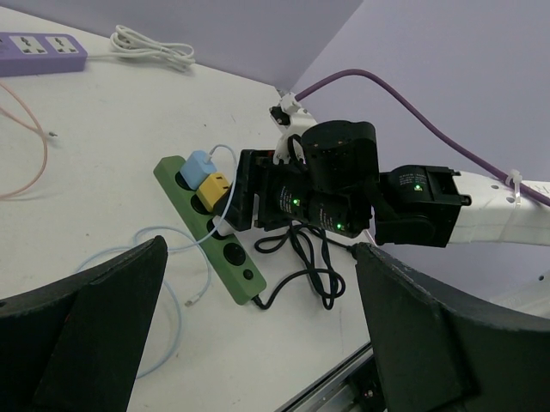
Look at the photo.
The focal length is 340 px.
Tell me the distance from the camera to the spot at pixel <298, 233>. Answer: about 65 cm
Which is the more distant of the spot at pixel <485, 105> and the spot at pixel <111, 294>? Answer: the spot at pixel <485, 105>
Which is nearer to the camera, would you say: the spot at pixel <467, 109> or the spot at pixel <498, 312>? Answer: the spot at pixel <498, 312>
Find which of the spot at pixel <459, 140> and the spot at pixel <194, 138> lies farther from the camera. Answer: the spot at pixel <459, 140>
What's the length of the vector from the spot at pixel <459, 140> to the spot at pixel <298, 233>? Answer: about 42 cm
